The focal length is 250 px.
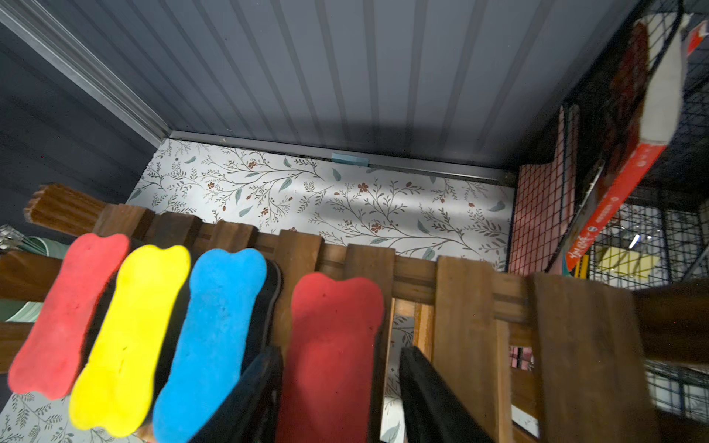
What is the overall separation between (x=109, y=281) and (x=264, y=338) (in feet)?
0.283

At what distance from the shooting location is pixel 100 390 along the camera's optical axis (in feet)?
0.333

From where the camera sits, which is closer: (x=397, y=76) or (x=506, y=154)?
(x=397, y=76)

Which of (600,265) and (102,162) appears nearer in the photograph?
(600,265)

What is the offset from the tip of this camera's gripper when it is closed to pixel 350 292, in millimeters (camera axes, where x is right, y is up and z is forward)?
(2, 22, 4)

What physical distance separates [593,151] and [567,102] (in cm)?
7.3

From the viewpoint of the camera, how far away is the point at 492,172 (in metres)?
0.414

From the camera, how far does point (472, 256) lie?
1.224ft

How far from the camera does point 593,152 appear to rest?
9.92 inches

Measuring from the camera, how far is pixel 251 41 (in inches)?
13.26

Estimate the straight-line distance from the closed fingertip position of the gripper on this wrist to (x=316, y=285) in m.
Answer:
0.028

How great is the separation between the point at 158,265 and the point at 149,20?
41.1 cm

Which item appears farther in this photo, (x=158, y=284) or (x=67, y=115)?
(x=67, y=115)

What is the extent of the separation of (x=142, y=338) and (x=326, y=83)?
0.350 m

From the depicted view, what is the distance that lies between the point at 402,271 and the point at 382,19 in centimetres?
26.6

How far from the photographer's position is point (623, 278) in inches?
12.80

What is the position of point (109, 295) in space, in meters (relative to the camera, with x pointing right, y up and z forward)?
(-0.116, -0.036, 0.123)

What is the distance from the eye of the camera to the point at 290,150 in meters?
0.519

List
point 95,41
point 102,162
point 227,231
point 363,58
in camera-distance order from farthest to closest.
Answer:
point 102,162 > point 95,41 > point 363,58 > point 227,231

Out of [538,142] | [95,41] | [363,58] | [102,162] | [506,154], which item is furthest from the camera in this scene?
[102,162]

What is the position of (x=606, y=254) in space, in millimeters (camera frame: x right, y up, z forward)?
(350, -47, 329)

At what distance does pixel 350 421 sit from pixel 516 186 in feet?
1.417

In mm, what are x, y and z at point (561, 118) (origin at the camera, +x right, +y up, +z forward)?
(264, 111, 300)

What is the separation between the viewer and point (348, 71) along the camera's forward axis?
33.4 centimetres

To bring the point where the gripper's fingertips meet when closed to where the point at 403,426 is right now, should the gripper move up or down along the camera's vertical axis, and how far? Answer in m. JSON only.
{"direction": "down", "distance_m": 0.196}

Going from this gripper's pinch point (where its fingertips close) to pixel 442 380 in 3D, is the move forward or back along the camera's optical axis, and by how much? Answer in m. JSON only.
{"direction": "back", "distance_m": 0.021}

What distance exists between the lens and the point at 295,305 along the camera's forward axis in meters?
0.100
